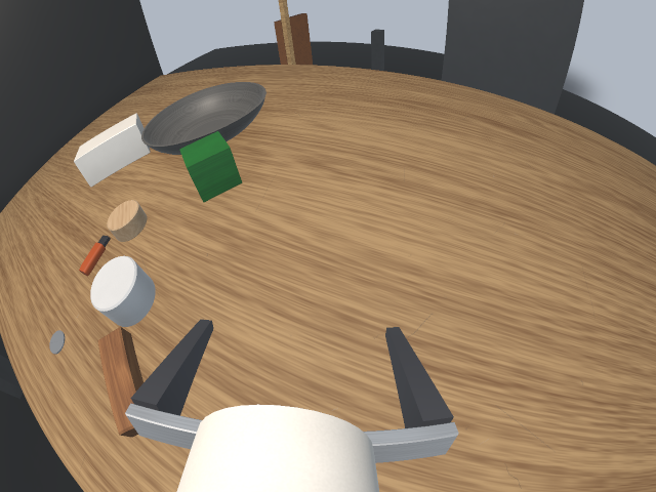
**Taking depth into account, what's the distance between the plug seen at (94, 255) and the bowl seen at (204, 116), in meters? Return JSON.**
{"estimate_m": 0.264}

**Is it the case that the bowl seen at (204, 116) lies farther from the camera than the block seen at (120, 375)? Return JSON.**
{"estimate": true}

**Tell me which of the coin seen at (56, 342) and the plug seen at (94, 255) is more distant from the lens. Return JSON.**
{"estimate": "plug"}

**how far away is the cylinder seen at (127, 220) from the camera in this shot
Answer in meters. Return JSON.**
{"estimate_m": 0.236}

